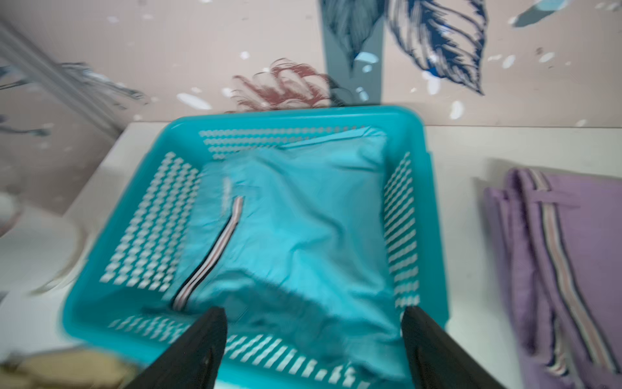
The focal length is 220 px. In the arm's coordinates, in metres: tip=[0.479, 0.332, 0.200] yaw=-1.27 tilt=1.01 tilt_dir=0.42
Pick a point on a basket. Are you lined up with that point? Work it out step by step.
Basket: at (126, 277)
Where the gripper would land if lowered vertically: (337, 326)
Error right in the image ≈ -0.233 m
Error up in the image ≈ 0.042 m
Image right, in the arm's axes = (cos(yaw), sin(yaw)) = (cos(-1.27), sin(-1.27)) = (0.296, -0.955)
Image up, in the arm's axes = (-sin(yaw), cos(yaw)) = (0.955, 0.296)
Move = error right × image right + error up × image up = -0.233 × (0.296, -0.955) + 0.042 × (0.955, 0.296) = (-0.029, 0.235) m
Target = tip + move = (0.479, 0.332) + (-0.029, 0.235) = (0.450, 0.567) m
Length of the move = √((-0.029)² + 0.235²) = 0.237 m
Lined up (within 0.02 m)? 0.237 ≥ 0.02, so no
